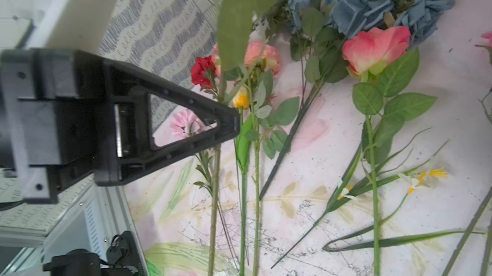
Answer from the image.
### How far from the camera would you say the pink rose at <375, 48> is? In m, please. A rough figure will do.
about 0.31 meters

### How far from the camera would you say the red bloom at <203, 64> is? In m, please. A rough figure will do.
about 0.48 meters

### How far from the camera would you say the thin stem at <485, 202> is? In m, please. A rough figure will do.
about 0.24 meters

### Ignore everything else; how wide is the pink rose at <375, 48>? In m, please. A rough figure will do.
about 0.05 meters

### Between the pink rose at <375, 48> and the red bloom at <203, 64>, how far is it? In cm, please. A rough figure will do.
about 30 centimeters

